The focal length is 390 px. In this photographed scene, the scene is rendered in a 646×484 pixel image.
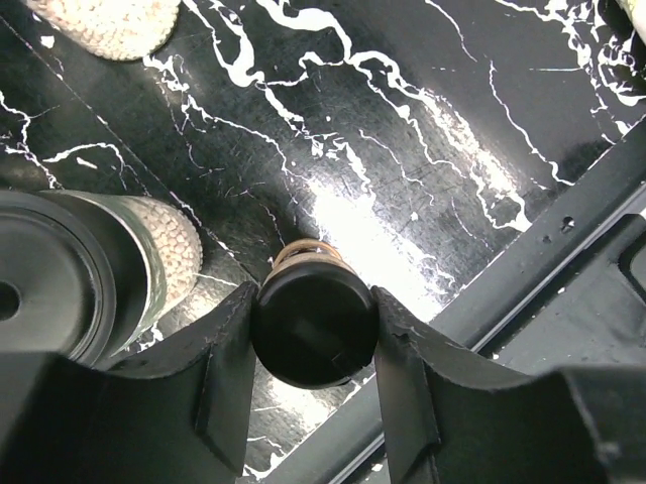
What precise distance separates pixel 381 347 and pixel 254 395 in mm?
130

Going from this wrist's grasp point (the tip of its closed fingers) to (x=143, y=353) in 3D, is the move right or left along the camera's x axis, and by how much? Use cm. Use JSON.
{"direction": "left", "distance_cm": 3.6}

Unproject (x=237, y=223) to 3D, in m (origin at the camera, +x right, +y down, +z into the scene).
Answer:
(-0.049, -0.013, 0.221)

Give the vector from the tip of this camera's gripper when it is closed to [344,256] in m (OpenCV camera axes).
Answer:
(0.014, -0.013, 0.078)

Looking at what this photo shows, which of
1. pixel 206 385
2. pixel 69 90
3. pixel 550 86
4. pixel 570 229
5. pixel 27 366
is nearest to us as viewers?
pixel 27 366

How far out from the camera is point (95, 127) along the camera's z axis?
21.0 centimetres

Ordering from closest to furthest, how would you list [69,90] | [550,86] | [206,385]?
[206,385] → [69,90] → [550,86]

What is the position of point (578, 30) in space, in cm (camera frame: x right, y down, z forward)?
(14.8, -12.6, 22.7)

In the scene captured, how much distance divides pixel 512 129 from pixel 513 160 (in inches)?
0.71

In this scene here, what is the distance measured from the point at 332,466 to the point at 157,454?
215mm

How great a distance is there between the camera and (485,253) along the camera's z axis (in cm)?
23.5

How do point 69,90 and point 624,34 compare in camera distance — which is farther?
point 624,34

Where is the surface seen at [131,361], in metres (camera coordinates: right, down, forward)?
(-0.037, 0.023, 0.076)

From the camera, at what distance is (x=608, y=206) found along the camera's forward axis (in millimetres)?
249

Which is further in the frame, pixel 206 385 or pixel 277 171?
pixel 277 171

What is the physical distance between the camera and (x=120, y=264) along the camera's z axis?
4.72 inches

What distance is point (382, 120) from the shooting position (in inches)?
8.75

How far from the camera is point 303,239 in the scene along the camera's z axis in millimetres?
223

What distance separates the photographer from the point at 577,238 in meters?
0.254

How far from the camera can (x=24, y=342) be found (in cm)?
11.0

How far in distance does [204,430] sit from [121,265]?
0.068 m

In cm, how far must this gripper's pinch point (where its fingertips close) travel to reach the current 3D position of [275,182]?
9.4

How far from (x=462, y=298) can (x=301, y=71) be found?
6.43 inches

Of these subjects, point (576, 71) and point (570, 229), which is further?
point (570, 229)

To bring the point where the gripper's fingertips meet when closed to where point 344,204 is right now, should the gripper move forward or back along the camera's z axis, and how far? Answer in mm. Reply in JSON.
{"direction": "forward", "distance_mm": 76}

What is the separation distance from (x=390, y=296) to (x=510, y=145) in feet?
0.499

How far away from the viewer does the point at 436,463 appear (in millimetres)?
71
